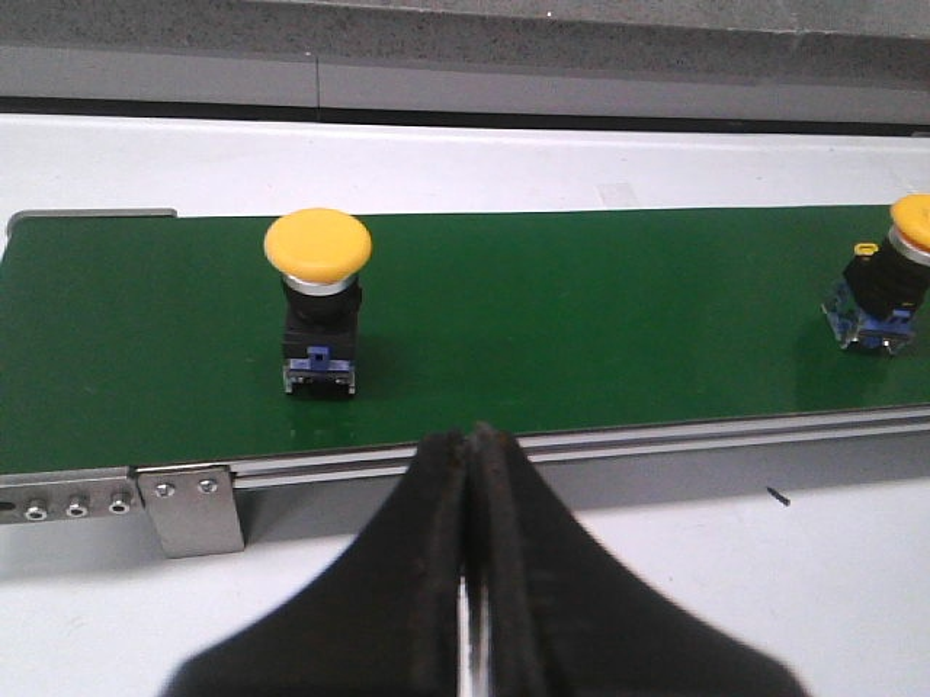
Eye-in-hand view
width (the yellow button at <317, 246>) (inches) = 1.5
